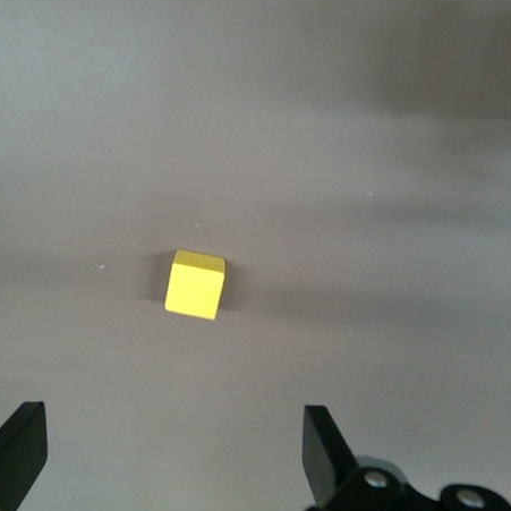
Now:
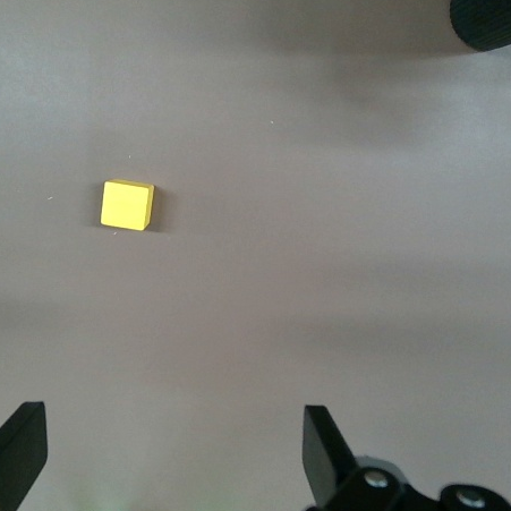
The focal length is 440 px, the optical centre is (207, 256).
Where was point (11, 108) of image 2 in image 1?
[60, 162]
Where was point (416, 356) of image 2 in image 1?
[505, 451]
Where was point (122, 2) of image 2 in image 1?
[201, 42]
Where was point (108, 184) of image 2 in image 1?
[176, 265]
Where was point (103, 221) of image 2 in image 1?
[167, 306]
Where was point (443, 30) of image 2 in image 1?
out of view
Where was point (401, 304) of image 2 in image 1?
[496, 397]
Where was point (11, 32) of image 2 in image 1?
[63, 72]
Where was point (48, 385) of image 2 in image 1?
[89, 461]
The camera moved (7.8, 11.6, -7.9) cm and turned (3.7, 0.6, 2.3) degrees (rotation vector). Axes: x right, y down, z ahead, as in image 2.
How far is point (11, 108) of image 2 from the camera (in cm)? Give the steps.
Match in image 1: (60, 162)
Lens distortion: small
With the camera's turn undone = (60, 162) rotated by (-3.7, -0.6, -2.3) degrees = (53, 197)
Shift in y = 197 − 108 = 89 px
Pixels from centre = 197 − 256 = -59 px
Depth = (focal length × move down − pixels from centre × move ahead) ÷ shift = (440 × 11.6 − (-59) × (-7.9)) ÷ 89 = (5104 − 466.1) ÷ 89 = 4637.9 ÷ 89 = 52.1 cm
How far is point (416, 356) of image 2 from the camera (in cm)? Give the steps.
Match in image 1: (505, 451)
Lens distortion: small
With the camera's turn undone = (505, 451) rotated by (-3.7, -0.6, -2.3) degrees = (516, 472)
Shift in y = 472 − 356 = 116 px
Pixels from centre = 472 − 256 = 216 px
Depth = (focal length × move down − pixels from centre × move ahead) ÷ shift = (440 × 11.6 − 216 × (-7.9)) ÷ 116 = (5104 − (-1706.4)) ÷ 116 = 6810.4 ÷ 116 = 58.7 cm
